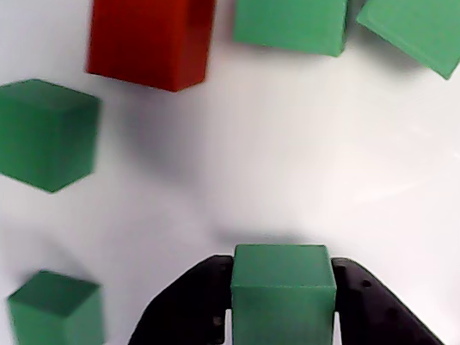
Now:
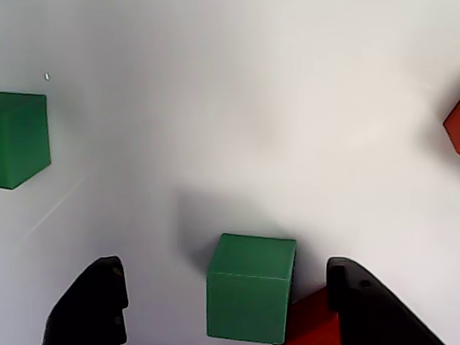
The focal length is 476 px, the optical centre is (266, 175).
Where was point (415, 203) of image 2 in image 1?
out of view
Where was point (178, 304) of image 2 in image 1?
out of view
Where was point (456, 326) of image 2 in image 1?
out of view
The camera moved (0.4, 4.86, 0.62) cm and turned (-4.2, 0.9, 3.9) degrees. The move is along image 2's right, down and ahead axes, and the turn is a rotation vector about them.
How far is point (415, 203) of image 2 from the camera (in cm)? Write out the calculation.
Match in image 1: out of view, so can't triangulate
Depth by eye ≈ 12.7 cm
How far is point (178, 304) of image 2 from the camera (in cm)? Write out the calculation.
Match in image 1: out of view, so can't triangulate
Depth by eye ≈ 15.2 cm
